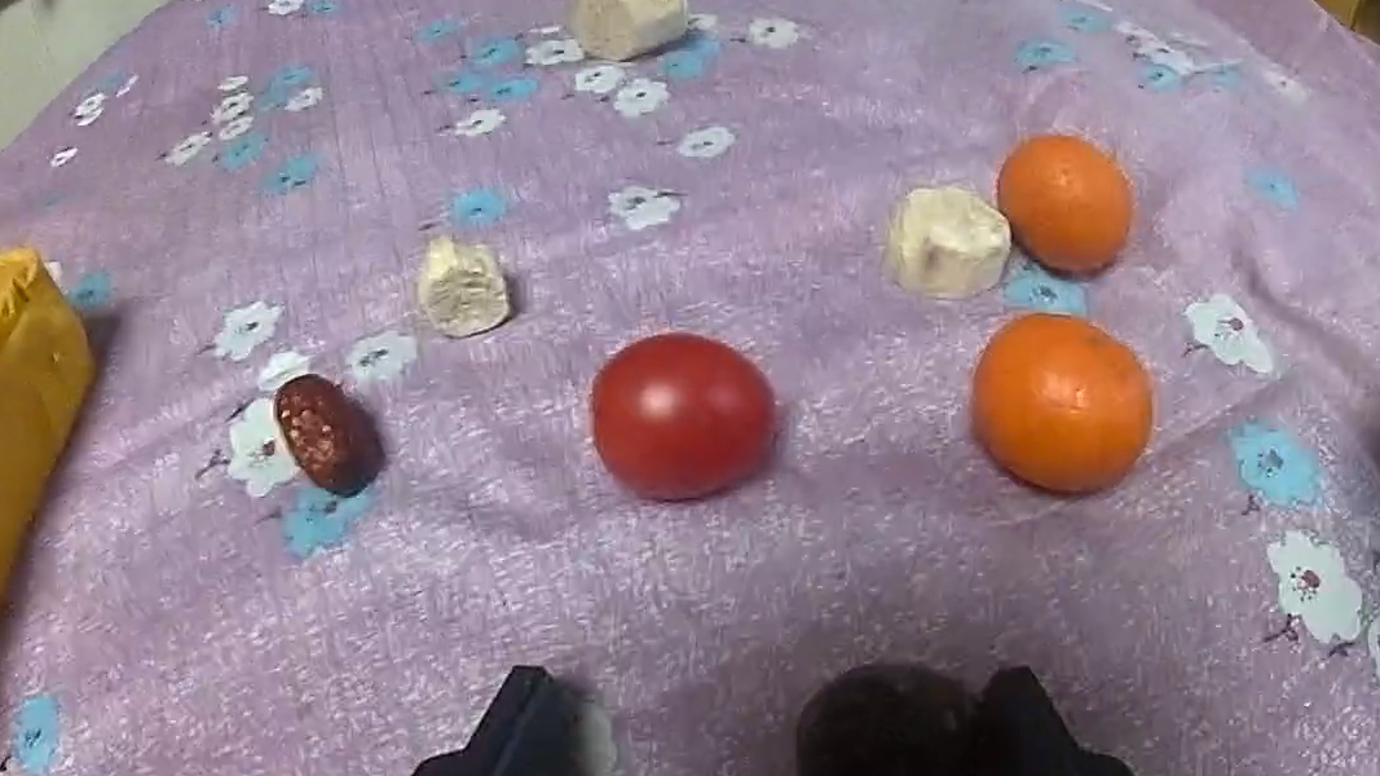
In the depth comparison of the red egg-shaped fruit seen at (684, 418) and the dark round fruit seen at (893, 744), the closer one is the dark round fruit.
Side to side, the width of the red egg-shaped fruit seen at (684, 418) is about 3.1 centimetres.
